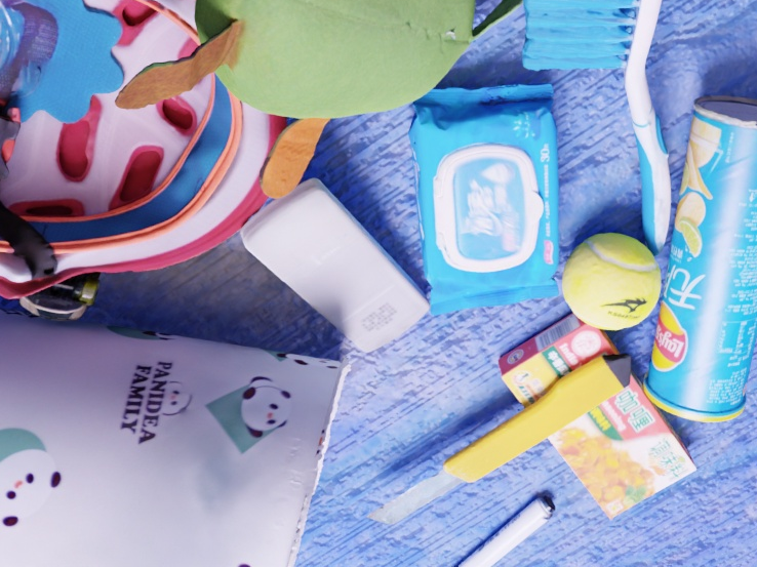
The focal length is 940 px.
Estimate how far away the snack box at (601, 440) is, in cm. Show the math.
Edge pixels: (537, 333), (651, 496)
Actual size parallel to the image plane ≈ 14.5 cm
Size in the image = √((651 − 537)² + (496 − 333)²) = 199 px
Depth = focal length × actual size / size in the image = 940 × 14.5 / 199 = 68.5 cm
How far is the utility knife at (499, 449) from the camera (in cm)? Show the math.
Edge pixels: (375, 520), (630, 359)
Actual size parallel to the image plane ≈ 21.1 cm
Size in the image = √((630 − 375)² + (520 − 359)²) = 302 px
Depth = focal length × actual size / size in the image = 940 × 21.1 / 302 = 65.7 cm
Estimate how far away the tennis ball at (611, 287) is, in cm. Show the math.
Edge pixels: (561, 281), (661, 281)
Actual size parallel to the image plane ≈ 6.7 cm
Size in the image = 661 − 561 = 100 px
Depth = focal length × actual size / size in the image = 940 × 6.7 / 100 = 63.0 cm
